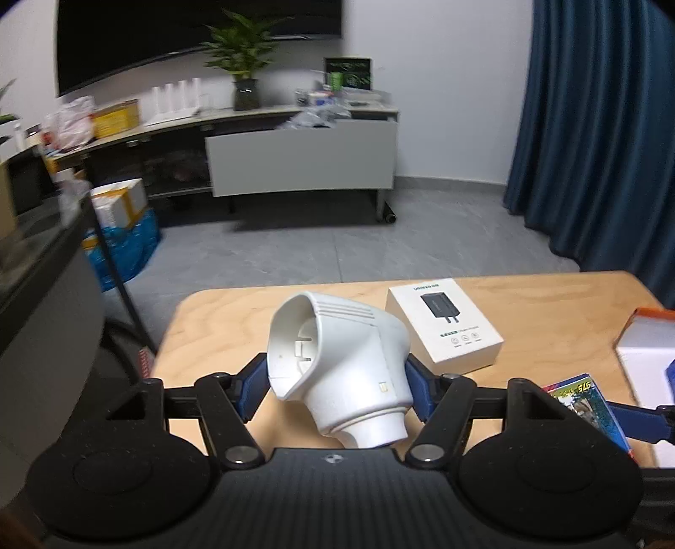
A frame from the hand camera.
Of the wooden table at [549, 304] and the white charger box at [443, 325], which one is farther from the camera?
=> I think the wooden table.
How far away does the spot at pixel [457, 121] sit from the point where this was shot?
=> Approximately 128.3 cm.
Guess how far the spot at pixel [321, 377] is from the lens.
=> Around 11.9 cm.
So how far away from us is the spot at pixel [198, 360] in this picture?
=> Roughly 21.4 cm.
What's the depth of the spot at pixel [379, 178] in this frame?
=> It's roughly 99.9 cm from the lens.
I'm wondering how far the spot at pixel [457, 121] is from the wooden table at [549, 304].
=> About 135.7 cm apart.
